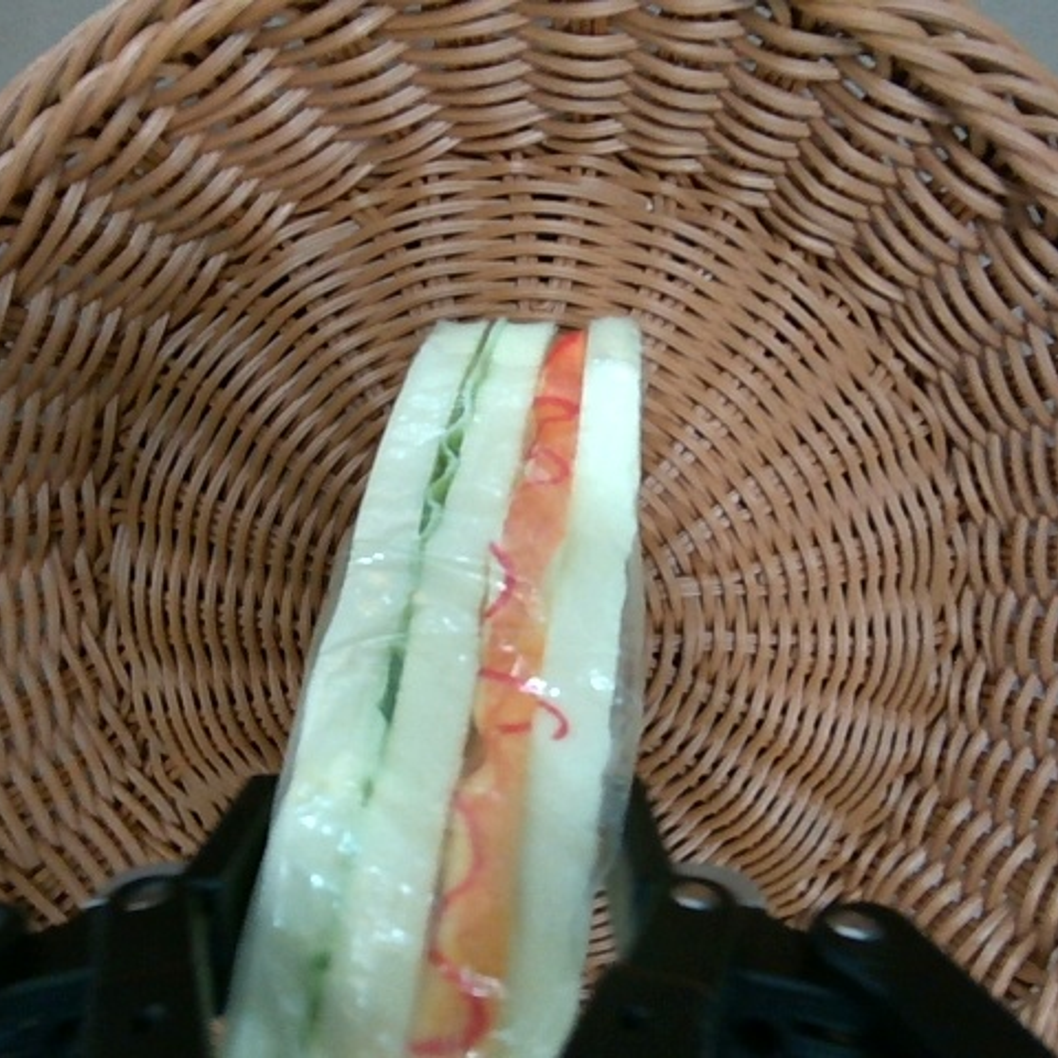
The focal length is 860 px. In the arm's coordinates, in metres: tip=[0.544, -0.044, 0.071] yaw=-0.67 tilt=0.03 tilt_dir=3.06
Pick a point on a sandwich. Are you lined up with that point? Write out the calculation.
Sandwich: pixel (477, 728)
Spot straight below the gripper: (451, 814)
Gap right in the image ~ 0.007 m
Gap up in the image ~ 0.027 m
Image right, in the arm's axes = (cos(yaw), sin(yaw)) = (cos(-0.67), sin(-0.67)) = (0.784, -0.621)
Image up, in the arm's axes = (-sin(yaw), cos(yaw)) = (0.621, 0.784)
Move = gap right * image right + gap up * image up = 0.007 * (0.784, -0.621) + 0.027 * (0.621, 0.784) = (0.022, 0.017) m
New position = tip + move = (0.544, -0.044) + (0.022, 0.017) = (0.566, -0.027) m
Distance to move = sqrt(0.022**2 + 0.017**2) = 0.028 m
Lined up (within 0.02 m)? 0.028 >= 0.02, so no
